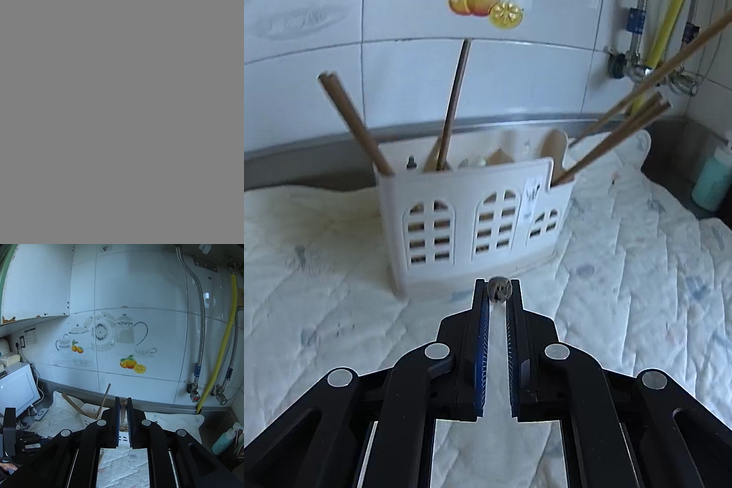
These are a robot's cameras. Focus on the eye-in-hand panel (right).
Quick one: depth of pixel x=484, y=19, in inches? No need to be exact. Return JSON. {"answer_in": 12}
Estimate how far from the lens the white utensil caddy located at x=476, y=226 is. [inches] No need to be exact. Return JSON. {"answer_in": 11}
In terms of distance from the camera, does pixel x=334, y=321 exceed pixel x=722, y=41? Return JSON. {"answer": false}
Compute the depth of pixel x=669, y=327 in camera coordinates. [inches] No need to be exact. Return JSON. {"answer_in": 12}
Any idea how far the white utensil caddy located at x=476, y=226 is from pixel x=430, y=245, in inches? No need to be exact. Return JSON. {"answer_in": 2}
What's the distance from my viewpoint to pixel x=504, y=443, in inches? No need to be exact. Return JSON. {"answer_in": 8}
